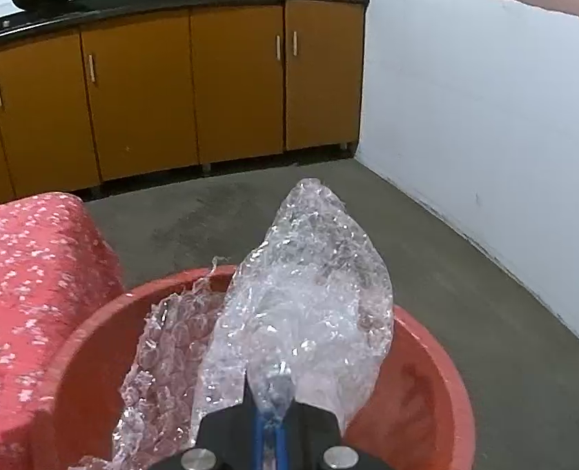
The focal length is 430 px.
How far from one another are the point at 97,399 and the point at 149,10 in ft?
4.920

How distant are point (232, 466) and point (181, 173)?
180.0 centimetres

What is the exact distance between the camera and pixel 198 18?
143.8 cm

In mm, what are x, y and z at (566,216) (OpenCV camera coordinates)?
(745, -66, 966)

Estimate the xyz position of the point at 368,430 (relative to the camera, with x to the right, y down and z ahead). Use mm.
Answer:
(70, 166, 332)

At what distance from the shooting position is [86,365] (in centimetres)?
26.2

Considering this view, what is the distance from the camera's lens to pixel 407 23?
1.418m

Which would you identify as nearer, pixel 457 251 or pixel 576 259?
pixel 576 259

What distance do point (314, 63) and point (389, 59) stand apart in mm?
316

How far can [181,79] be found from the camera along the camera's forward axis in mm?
1532

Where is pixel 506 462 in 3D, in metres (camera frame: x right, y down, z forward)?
(0.434, 0.431, 0.664)

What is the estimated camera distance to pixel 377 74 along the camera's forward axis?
1697 millimetres

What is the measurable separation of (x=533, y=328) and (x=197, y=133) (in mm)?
1399

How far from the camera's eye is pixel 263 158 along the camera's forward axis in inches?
75.66

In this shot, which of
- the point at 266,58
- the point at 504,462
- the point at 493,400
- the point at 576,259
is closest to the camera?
the point at 504,462

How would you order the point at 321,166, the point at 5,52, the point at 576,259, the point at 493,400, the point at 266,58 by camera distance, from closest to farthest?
the point at 493,400, the point at 576,259, the point at 5,52, the point at 266,58, the point at 321,166

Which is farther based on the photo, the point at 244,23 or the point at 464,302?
the point at 244,23

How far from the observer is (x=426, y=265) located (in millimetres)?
1255

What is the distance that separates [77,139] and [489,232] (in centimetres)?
152.5

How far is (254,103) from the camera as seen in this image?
1686 millimetres

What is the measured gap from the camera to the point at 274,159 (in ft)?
6.368

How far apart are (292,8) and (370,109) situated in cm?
55.9

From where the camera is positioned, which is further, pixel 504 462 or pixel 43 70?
pixel 43 70
